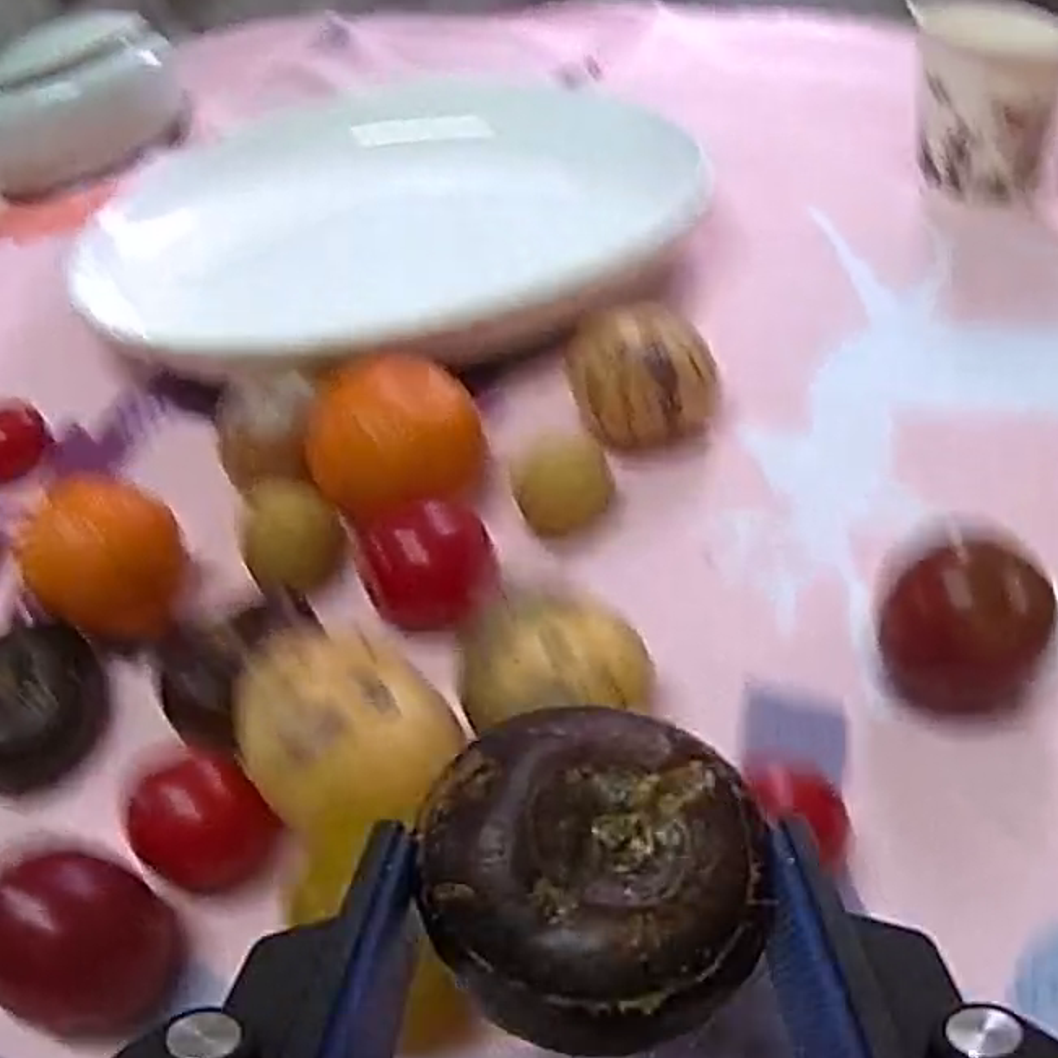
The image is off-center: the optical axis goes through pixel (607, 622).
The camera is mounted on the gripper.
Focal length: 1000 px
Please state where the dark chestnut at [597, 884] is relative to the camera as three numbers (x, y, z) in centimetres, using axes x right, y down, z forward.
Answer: (0.0, 3.2, 10.5)
